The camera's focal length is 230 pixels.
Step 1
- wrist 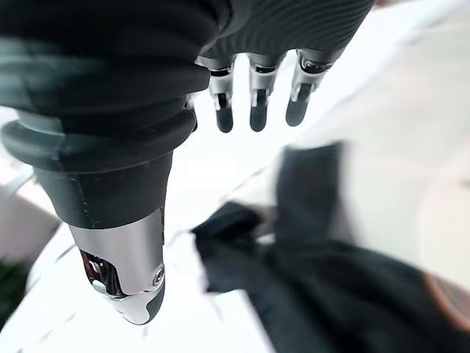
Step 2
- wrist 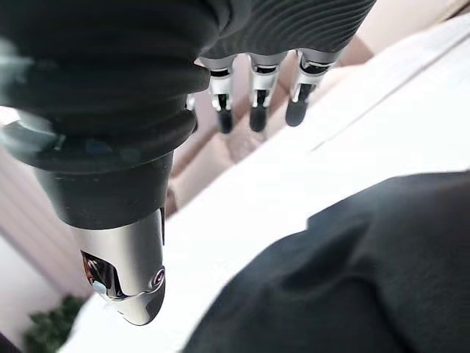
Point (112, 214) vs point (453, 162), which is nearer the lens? point (112, 214)
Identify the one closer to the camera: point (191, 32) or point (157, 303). point (191, 32)
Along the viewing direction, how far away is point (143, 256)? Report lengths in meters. about 0.087 metres
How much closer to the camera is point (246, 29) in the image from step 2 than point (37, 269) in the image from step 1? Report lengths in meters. 0.827 metres
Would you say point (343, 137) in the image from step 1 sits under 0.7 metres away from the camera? yes
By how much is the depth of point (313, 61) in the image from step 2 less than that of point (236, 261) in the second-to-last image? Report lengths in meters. 0.155 metres
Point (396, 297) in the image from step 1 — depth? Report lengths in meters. about 0.185 metres
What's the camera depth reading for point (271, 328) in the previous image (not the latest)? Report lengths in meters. about 0.193 metres
